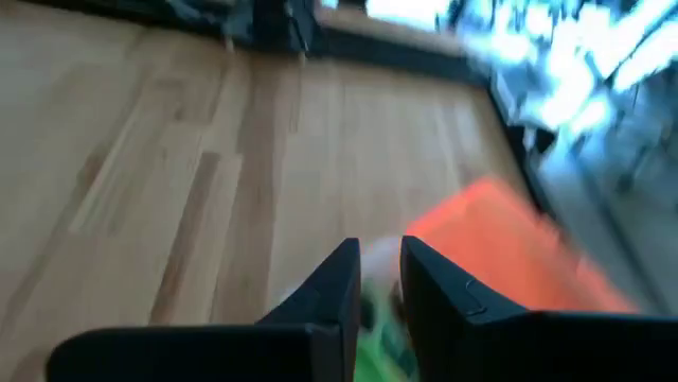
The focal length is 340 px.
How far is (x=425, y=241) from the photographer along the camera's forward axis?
36.4 cm

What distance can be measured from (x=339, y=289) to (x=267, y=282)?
0.248m

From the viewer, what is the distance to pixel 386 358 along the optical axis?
27.4 cm

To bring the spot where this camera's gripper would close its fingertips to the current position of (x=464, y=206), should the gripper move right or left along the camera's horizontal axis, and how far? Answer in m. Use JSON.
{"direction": "right", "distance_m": 0.130}

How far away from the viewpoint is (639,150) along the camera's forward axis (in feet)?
6.716

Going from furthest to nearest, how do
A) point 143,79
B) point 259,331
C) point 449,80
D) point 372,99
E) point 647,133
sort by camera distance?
point 647,133 → point 449,80 → point 372,99 → point 143,79 → point 259,331

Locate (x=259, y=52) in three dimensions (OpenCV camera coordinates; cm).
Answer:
(-12.3, -20.2, 49.2)

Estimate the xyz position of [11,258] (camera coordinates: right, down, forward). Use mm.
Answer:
(-260, 51, 264)

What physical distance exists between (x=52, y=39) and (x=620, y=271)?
200.3 centimetres

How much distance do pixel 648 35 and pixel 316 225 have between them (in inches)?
116.75

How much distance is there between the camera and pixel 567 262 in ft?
1.224

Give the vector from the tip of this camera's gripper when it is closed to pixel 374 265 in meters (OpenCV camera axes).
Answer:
(0.018, 0.052, 0.223)

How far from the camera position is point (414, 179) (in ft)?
1.368

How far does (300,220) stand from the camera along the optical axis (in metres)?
0.346

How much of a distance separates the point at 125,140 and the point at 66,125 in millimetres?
59

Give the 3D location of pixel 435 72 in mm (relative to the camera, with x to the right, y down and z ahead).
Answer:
(148, -195, 555)

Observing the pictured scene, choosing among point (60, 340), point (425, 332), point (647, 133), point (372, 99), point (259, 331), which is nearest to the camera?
point (259, 331)

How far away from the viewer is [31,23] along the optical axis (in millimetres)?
417

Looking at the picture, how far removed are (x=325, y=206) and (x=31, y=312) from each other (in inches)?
9.82

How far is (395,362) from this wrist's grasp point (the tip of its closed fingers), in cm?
20.5

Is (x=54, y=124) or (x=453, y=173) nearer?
(x=54, y=124)

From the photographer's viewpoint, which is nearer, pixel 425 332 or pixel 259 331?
pixel 259 331

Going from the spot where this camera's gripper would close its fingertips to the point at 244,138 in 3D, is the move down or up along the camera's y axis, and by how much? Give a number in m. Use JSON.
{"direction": "up", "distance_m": 0.081}

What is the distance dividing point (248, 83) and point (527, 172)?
389 millimetres

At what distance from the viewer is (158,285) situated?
10.95 inches

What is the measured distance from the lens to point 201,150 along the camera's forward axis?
36.8 centimetres
